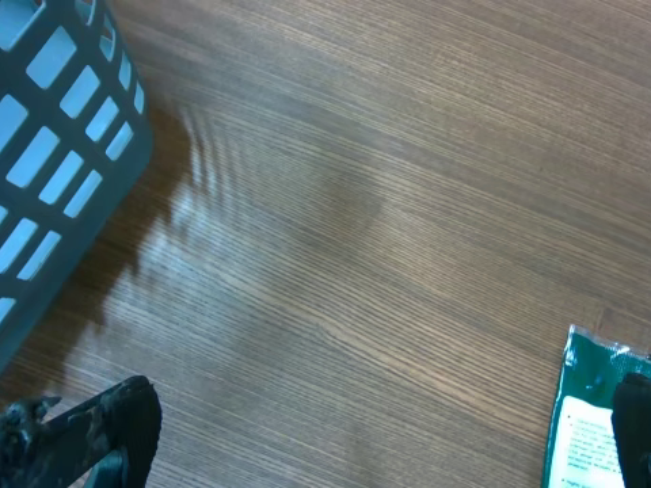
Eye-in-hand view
Suppose the picture is rotated 180 degrees. Which side of the gripper would the green packet @ (582, 466) then be on, right or left? left
If the gripper swept sideways toward the green packet @ (582, 466), which of its sides, left or right, would the gripper reach first, as seen from the camera? left
